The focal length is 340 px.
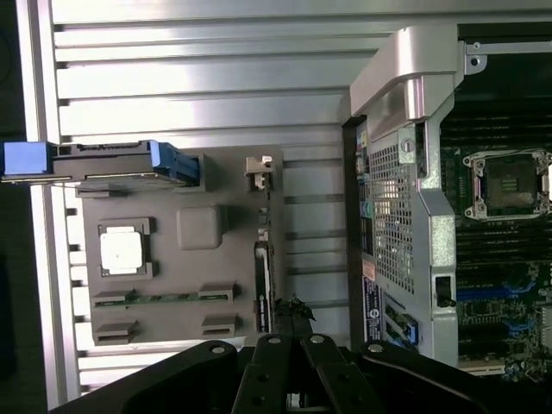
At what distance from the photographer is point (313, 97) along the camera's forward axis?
375 mm

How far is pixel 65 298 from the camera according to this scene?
14.71 inches

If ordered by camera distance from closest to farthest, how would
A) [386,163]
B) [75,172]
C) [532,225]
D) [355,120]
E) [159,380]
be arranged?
[159,380] → [75,172] → [386,163] → [355,120] → [532,225]

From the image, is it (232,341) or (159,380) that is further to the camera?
(232,341)

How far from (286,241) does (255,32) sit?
233mm

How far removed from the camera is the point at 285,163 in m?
0.378

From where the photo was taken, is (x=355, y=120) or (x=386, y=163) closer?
(x=386, y=163)

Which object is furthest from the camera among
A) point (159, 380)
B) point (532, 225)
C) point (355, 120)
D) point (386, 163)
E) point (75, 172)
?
point (532, 225)

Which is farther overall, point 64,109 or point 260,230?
point 64,109

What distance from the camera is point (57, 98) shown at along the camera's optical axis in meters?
0.369

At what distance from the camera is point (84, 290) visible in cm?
37.4

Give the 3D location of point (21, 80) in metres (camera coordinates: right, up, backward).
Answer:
(-0.279, 0.143, -0.369)

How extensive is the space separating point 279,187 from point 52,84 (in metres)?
0.273

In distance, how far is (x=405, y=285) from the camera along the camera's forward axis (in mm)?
254

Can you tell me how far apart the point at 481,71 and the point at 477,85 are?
10.4 cm

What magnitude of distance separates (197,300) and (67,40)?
318 mm

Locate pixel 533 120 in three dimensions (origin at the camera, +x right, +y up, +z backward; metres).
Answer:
(0.278, 0.097, -0.361)

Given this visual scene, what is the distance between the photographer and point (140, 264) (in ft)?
1.159

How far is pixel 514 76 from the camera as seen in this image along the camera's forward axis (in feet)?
0.884

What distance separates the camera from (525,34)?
21.1 cm

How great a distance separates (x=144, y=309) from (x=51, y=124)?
22.6cm

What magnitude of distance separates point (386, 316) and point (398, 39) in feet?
0.857

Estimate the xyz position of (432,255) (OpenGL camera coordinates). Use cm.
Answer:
(9.9, -2.8, -21.3)
